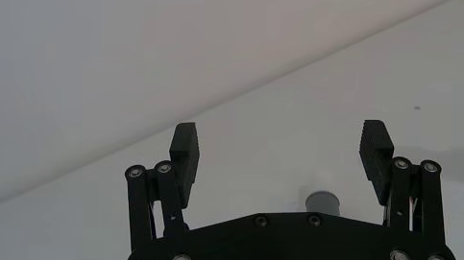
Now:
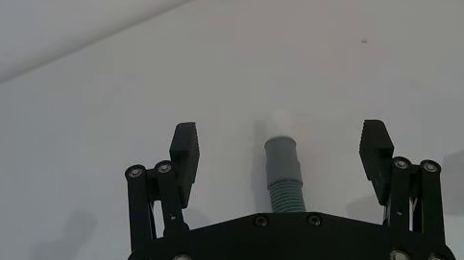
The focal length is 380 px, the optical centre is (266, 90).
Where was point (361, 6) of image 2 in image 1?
[407, 78]
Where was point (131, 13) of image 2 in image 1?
[194, 106]
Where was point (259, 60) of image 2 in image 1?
[305, 133]
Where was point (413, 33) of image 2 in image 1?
[463, 94]
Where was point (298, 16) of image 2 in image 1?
[343, 94]
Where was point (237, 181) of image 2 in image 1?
hidden
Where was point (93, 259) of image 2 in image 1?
out of view
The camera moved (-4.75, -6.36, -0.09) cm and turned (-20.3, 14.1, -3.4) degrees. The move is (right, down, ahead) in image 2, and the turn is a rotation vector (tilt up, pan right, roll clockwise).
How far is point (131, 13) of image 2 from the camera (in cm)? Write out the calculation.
In image 1: (194, 106)
Lens distortion: small
Without the rotation = (194, 106) rotated by (20.3, -14.1, 3.4) degrees = (86, -46)
Parallax in y = -46 - 13 = -59 px
Pixels from centre = -46 - 90 = -136 px
Depth = (focal length * move down - pixels from centre * move ahead) / parallax = (380 * (-6.36) - (-136) * (-0.09)) / (-59) = (-2416.8 - 12.24) / (-59) = -2429.04 / (-59) = 41.2 cm
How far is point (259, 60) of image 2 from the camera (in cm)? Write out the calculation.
In image 1: (305, 133)
Lens distortion: small
Without the rotation = (305, 133) rotated by (20.3, -14.1, 3.4) degrees = (211, -5)
Parallax in y = -5 - 60 = -65 px
Pixels from centre = -5 - 90 = -95 px
Depth = (focal length * move down - pixels from centre * move ahead) / parallax = (380 * (-6.36) - (-95) * (-0.09)) / (-65) = (-2416.8 - 8.55) / (-65) = -2425.35 / (-65) = 37.3 cm
